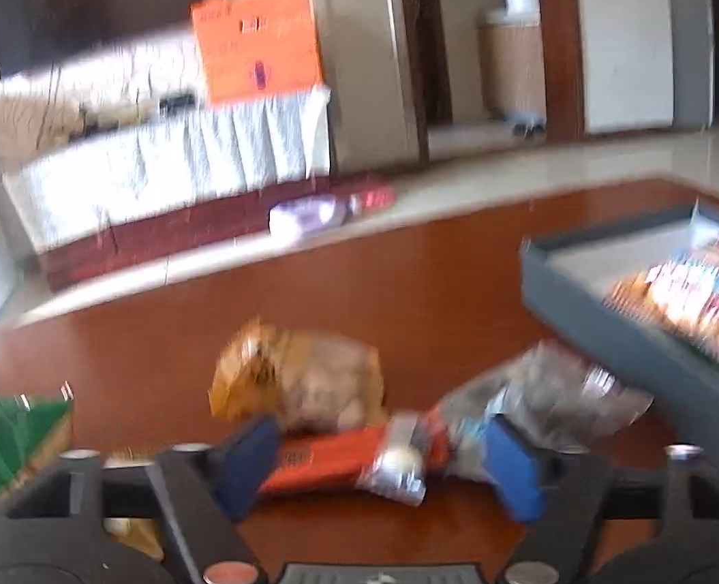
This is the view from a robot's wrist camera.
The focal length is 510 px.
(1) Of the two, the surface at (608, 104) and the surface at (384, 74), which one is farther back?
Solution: The surface at (608, 104).
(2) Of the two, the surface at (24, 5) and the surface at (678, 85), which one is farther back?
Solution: The surface at (678, 85).
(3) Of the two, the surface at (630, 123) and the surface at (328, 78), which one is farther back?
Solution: The surface at (630, 123).
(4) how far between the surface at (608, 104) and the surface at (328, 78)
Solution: 6 ft.
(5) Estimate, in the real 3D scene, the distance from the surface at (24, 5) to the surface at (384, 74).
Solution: 5 ft.
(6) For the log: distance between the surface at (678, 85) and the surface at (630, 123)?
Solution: 2 ft.
